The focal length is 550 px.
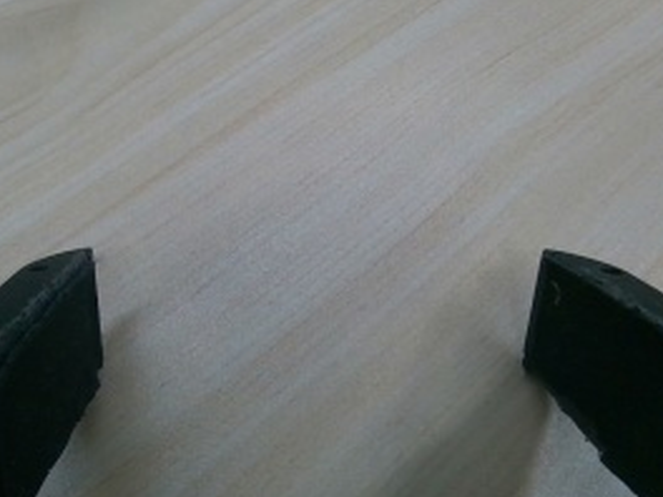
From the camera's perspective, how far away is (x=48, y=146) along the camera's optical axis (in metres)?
0.121

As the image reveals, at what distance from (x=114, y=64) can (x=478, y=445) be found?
0.398 feet

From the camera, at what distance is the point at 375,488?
9.7cm

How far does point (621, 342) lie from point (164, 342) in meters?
0.076

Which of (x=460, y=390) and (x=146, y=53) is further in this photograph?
(x=146, y=53)

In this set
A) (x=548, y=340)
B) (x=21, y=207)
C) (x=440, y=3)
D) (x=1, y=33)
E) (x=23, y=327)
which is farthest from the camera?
(x=440, y=3)

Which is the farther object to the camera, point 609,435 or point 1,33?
point 1,33

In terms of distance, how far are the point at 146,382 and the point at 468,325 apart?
0.209 ft

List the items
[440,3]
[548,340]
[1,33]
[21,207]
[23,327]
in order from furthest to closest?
[440,3] > [1,33] > [21,207] > [548,340] > [23,327]

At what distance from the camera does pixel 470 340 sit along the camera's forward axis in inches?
4.37

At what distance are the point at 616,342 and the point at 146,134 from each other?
103 millimetres

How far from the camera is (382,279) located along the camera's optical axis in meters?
0.115

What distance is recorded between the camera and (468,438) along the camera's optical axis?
0.102 meters

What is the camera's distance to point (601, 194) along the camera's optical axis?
0.131 m

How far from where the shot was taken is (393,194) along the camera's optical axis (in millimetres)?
125

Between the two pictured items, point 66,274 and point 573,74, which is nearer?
point 66,274

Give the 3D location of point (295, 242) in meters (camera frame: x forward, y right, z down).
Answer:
(0.117, -0.008, -0.001)

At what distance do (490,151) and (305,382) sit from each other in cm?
7.1

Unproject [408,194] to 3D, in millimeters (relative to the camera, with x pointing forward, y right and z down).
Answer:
(125, 17, -12)

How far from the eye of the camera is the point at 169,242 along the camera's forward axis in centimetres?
11.3

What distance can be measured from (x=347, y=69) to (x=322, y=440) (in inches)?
3.61

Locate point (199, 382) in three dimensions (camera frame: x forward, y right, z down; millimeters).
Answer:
(101, -25, 25)

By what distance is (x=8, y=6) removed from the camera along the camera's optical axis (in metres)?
0.141
